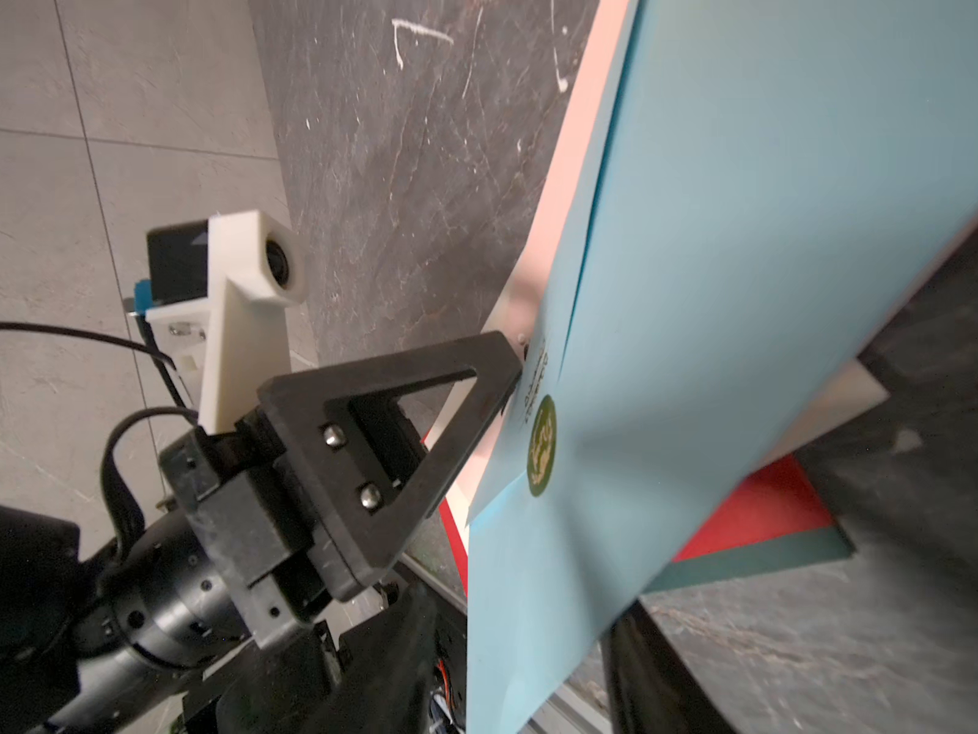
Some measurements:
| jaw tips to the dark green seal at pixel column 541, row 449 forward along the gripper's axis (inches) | 1.9 |
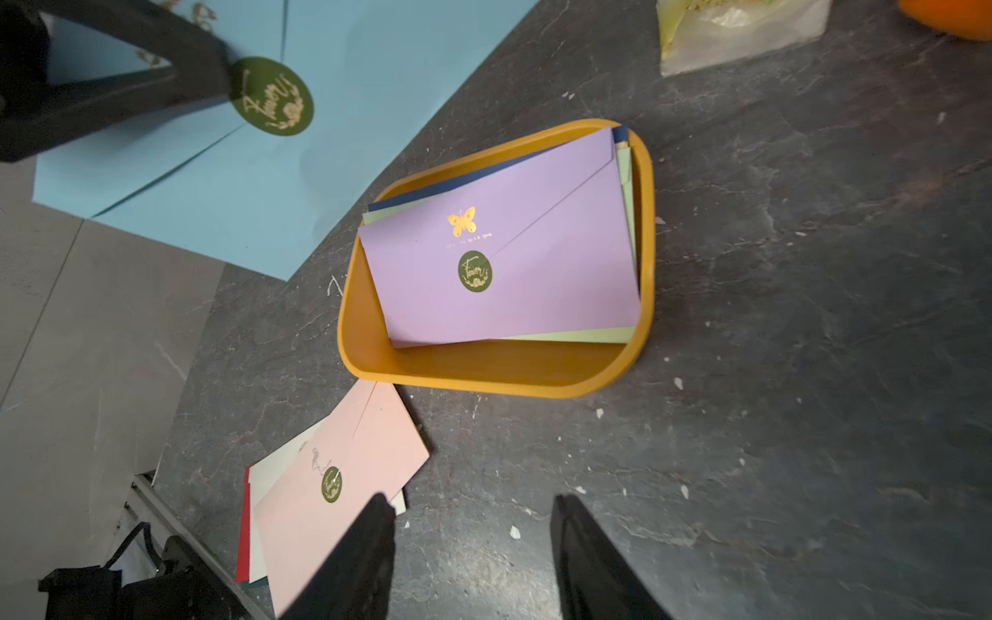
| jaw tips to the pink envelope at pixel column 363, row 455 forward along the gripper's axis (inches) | 6.8 |
